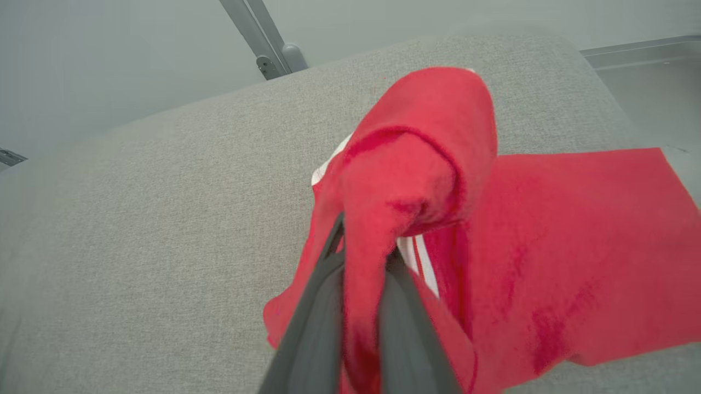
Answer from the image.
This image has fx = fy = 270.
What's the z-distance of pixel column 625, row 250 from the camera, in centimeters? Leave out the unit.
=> 16.1
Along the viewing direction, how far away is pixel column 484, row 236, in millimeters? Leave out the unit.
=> 175
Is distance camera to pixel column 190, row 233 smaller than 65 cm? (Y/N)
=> Y.
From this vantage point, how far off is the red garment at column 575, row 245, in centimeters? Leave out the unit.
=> 16.5
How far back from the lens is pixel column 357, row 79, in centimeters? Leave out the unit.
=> 32.0
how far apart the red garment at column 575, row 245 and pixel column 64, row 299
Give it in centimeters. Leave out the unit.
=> 46.7
